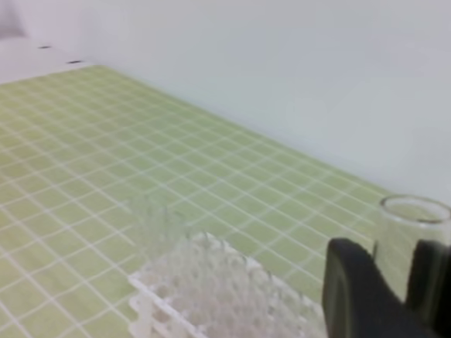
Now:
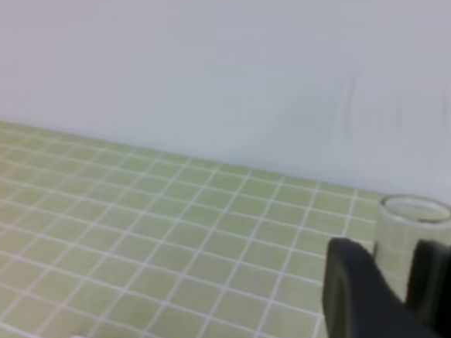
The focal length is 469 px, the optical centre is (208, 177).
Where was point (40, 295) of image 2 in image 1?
[175, 213]
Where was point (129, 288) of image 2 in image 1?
[240, 230]
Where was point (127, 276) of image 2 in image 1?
[240, 221]
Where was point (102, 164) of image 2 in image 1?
[237, 142]
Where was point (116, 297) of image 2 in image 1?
[229, 232]
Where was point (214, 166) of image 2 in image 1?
[329, 169]
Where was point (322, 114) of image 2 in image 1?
[438, 147]
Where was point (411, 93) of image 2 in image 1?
out of view
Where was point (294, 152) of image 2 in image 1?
[403, 175]
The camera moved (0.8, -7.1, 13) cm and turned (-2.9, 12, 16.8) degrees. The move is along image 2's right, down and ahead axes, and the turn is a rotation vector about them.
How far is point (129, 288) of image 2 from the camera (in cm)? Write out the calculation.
In image 1: (240, 230)
Lens distortion: small
Corrected for the turn = (240, 230) rotated by (2.9, -12, -16.8) degrees = (153, 209)
Disparity in y = 209 − 288 = -79 px
Pixels from centre = 209 − 177 = 32 px
Depth = (focal length × move down − pixels from centre × move ahead) ÷ disparity = (469 × (-7.1) − 32 × 13) ÷ (-79) = (-3329.9 − 416) ÷ (-79) = -3745.9 ÷ (-79) = 47.4 cm
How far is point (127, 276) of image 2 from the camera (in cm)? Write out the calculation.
In image 1: (240, 221)
Lens distortion: small
Corrected for the turn = (240, 221) rotated by (2.9, -12, -16.8) degrees = (151, 201)
Disparity in y = 201 − 276 = -75 px
Pixels from centre = 201 − 177 = 24 px
Depth = (focal length × move down − pixels from centre × move ahead) ÷ disparity = (469 × (-7.1) − 24 × 13) ÷ (-75) = (-3329.9 − 312) ÷ (-75) = -3641.9 ÷ (-75) = 48.6 cm
